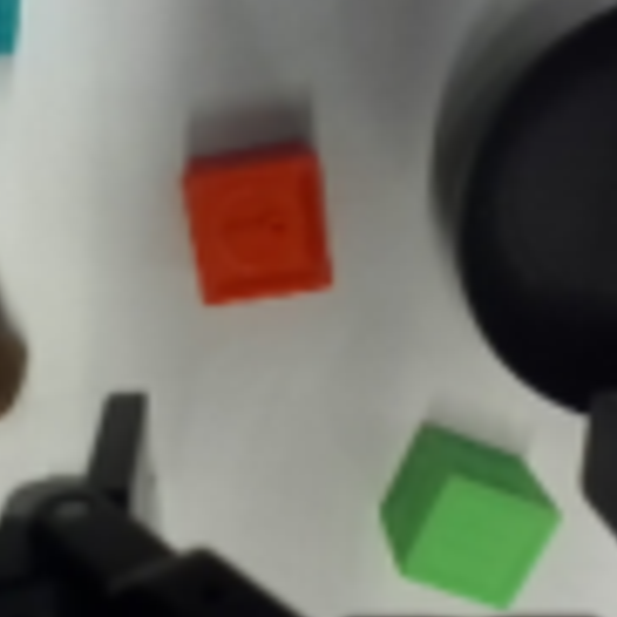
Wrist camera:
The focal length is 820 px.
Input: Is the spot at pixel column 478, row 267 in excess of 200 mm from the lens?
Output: yes
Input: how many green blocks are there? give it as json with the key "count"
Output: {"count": 1}
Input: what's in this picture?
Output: a red block and a green block sit on a whitish surface next to a round black object, with dark gripper parts at the bottom left and right edge.
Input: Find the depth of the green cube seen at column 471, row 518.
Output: 387 mm
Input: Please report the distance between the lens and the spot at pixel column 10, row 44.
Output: 347 mm
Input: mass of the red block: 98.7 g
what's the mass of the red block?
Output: 98.7 g
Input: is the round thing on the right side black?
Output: yes, it's black.
